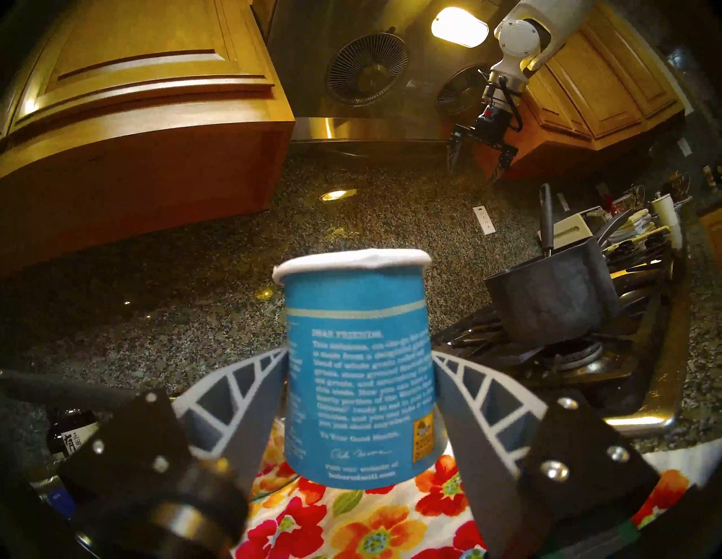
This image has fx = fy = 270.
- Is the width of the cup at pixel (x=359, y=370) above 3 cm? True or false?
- true
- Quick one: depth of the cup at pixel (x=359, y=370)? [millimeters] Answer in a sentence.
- In camera coordinates, the cup at pixel (x=359, y=370) has a depth of 87 mm.
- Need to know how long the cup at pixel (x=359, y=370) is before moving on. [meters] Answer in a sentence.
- End to end, the cup at pixel (x=359, y=370) spans about 0.078 m.
